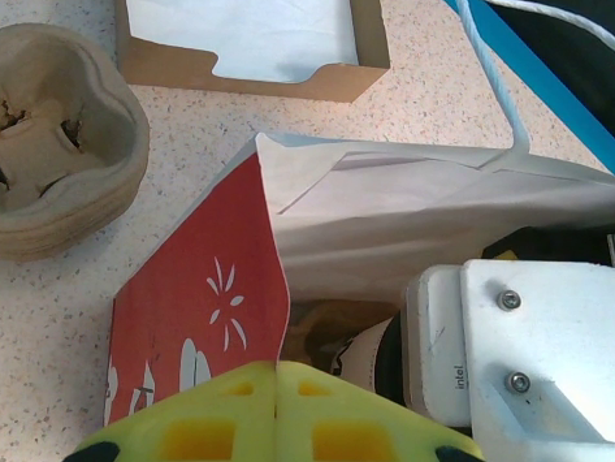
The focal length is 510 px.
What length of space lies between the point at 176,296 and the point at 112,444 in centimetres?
9.6

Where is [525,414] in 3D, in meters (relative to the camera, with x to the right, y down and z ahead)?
(0.049, 0.041, 0.119)

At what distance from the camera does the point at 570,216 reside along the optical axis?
0.574 feet

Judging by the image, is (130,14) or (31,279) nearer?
(31,279)

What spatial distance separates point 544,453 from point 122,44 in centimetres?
32.9

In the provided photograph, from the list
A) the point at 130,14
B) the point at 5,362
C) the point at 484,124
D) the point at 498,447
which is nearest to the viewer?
the point at 498,447

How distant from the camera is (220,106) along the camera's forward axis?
0.391 m

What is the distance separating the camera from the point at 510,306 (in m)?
0.132

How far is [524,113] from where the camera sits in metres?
0.558

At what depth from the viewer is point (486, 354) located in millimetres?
128

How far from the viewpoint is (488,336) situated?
0.130m

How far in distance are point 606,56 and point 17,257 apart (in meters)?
0.613

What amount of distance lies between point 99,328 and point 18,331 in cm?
4.6

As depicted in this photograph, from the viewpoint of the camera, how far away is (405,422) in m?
0.071

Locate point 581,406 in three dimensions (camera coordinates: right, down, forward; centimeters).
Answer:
(6.4, 4.1, 12.5)

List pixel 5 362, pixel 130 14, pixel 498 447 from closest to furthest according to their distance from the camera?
pixel 498 447, pixel 5 362, pixel 130 14

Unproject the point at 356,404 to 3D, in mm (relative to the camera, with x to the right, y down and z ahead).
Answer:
(7, 25, 76)

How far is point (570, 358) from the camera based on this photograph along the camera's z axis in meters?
0.129

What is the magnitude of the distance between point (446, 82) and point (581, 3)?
180 mm

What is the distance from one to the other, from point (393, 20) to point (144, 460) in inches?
20.33

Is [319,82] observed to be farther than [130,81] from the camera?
Yes

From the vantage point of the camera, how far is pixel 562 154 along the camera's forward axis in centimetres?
56.7

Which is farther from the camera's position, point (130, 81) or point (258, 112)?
point (258, 112)
